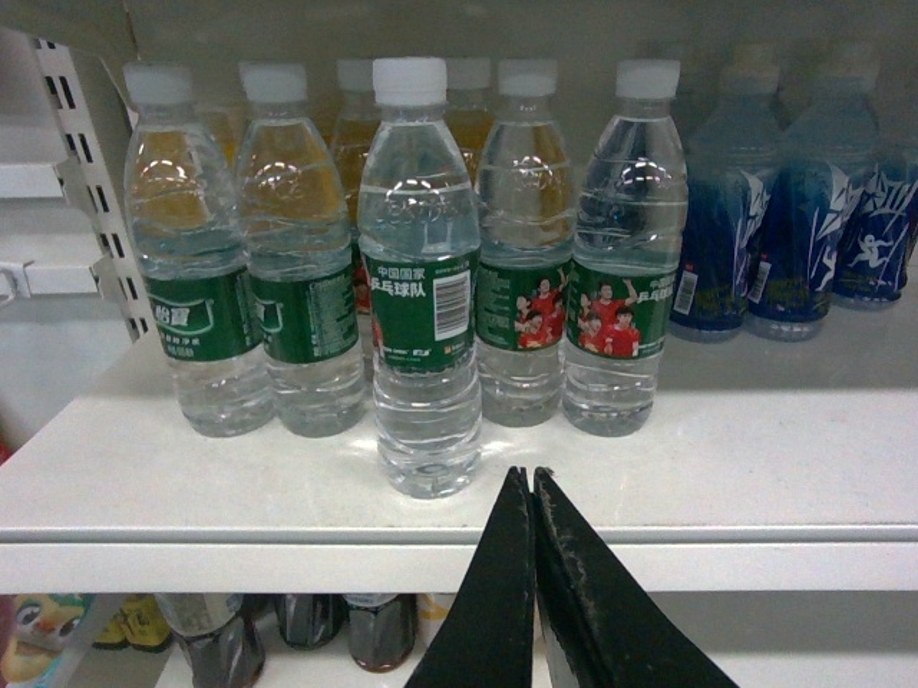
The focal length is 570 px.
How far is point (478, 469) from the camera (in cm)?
35.7
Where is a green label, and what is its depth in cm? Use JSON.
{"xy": [205, 323], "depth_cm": 33.9}
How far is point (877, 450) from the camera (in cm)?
36.9
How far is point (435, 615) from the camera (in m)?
0.513
